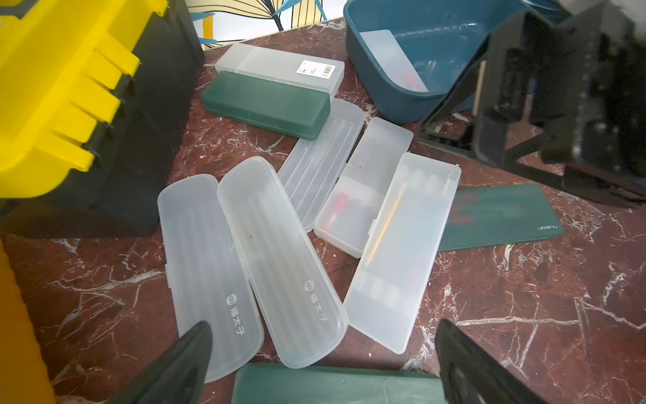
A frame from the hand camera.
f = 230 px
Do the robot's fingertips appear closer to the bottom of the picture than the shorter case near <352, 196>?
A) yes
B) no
A
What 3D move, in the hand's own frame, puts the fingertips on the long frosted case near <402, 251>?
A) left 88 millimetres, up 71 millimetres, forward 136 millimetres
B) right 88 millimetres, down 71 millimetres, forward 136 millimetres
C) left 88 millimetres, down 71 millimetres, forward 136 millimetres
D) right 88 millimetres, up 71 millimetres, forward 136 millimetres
B
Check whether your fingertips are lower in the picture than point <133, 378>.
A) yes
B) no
B
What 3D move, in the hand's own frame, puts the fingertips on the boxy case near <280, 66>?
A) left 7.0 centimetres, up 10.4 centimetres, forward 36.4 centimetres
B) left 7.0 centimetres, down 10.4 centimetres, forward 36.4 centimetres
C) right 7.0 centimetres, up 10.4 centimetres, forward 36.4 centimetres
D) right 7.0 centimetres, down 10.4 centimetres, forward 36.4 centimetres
A
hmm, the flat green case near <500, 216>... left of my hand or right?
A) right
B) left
A
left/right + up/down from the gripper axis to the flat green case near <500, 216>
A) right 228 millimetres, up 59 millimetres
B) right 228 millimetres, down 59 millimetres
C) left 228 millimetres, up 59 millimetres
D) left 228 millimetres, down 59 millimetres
B
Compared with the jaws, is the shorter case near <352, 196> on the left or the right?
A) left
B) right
B
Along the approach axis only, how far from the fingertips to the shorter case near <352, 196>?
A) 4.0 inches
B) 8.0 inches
B
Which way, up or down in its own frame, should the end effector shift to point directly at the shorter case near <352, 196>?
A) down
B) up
A
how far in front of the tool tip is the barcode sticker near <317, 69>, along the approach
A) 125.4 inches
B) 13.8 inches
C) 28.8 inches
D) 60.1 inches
B
